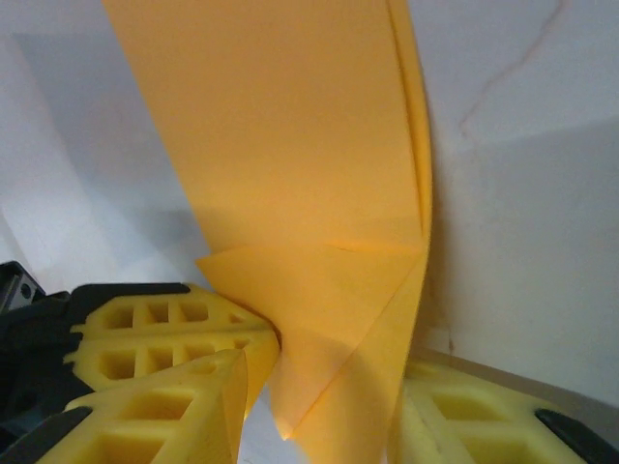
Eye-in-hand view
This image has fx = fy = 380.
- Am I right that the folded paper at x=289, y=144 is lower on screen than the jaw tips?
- No.
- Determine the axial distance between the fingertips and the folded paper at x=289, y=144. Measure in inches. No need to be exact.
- 1 in.
